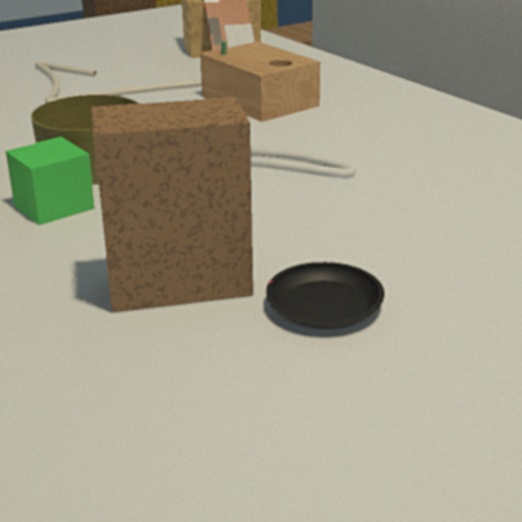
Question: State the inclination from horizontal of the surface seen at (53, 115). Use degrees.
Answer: 87 degrees

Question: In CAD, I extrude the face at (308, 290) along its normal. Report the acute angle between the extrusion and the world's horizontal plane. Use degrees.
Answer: 90 degrees

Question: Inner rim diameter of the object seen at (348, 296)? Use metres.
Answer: 0.055 meters

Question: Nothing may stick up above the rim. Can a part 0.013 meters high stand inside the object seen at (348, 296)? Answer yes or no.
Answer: No

